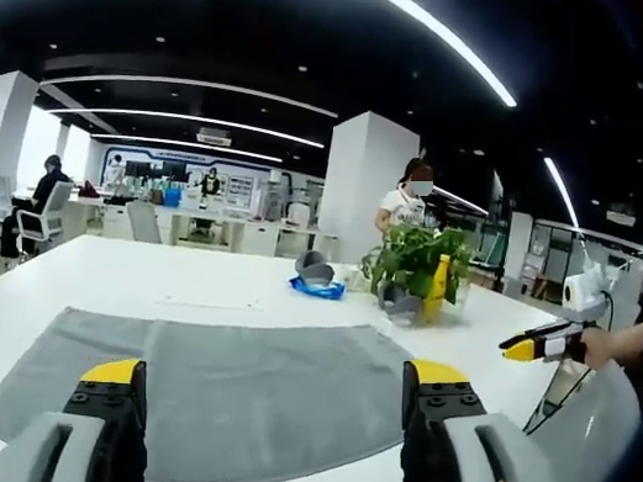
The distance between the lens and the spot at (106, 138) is 425 cm.
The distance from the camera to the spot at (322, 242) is 396 cm.
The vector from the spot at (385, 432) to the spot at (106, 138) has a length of 700 cm.
